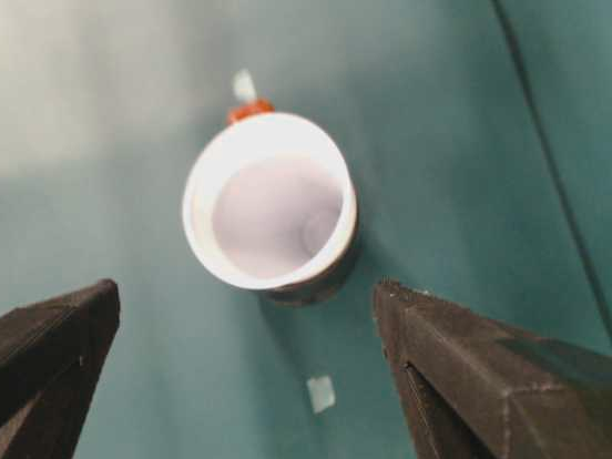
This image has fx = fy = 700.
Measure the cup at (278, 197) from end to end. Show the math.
Physical size ≈ 8.1 cm
Opposite edges: (246, 289), (306, 119)
Size in the image = sqrt((306 - 246)^2 + (289 - 119)^2) = 180 px
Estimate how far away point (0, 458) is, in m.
0.089
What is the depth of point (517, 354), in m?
0.077
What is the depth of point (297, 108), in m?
0.422
